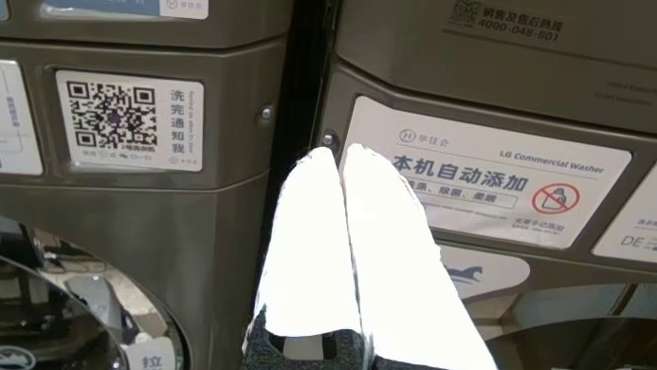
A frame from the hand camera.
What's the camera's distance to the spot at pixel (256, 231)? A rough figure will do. 0.58 meters
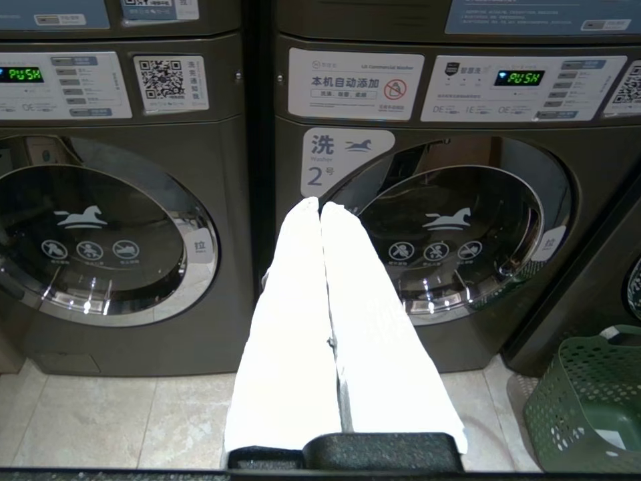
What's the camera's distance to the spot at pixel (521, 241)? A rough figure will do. 0.98 meters
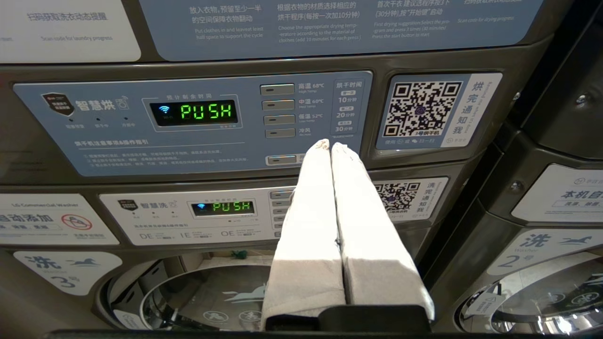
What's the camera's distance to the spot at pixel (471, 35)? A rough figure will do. 0.24 meters
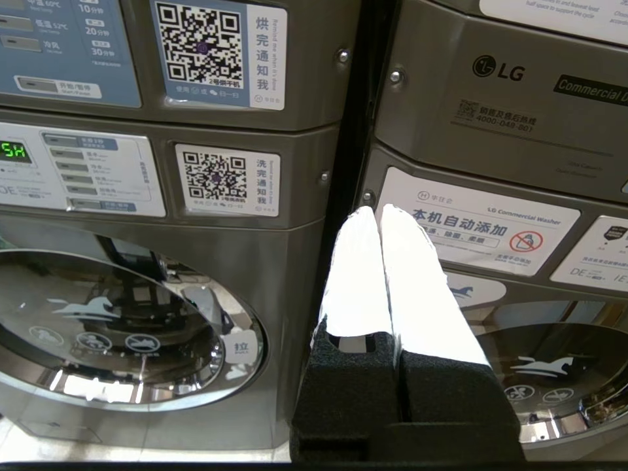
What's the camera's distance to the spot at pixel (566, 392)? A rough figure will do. 0.74 meters
